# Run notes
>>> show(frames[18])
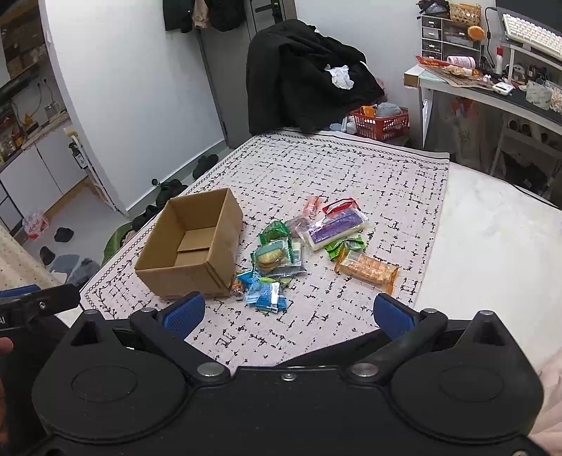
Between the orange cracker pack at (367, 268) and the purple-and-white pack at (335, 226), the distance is 4 inches.
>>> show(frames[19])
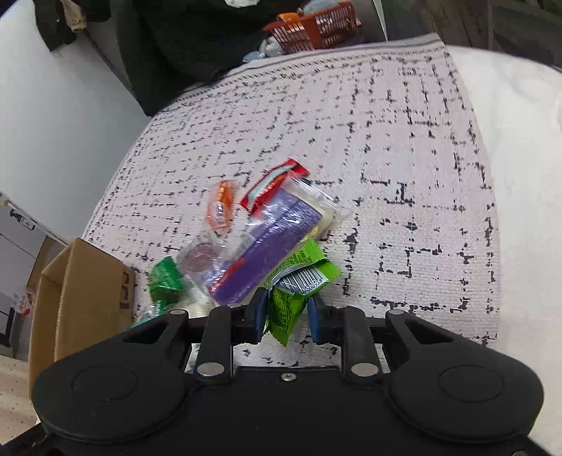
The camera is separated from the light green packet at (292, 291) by 5 inches.
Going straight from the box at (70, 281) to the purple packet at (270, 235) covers 9 inches.
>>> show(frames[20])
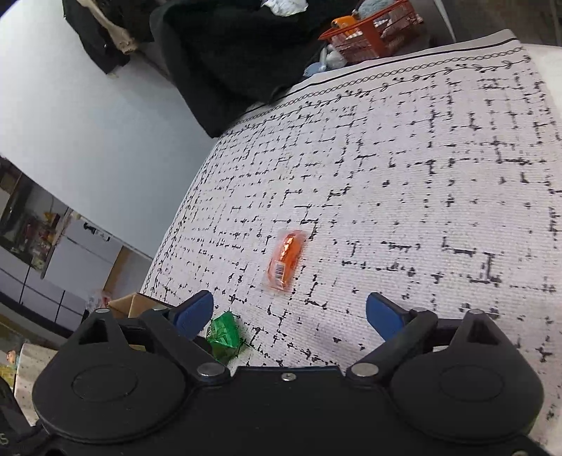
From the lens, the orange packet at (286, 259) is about 10 inches away.
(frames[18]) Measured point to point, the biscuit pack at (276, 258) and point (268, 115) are 22 inches apart.
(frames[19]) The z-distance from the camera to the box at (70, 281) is 8 inches.
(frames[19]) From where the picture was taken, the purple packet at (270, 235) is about 8 inches away.
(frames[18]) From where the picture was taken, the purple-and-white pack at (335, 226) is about 18 inches away.
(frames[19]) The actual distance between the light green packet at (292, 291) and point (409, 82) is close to 11 inches.
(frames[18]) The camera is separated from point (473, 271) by 15 inches.
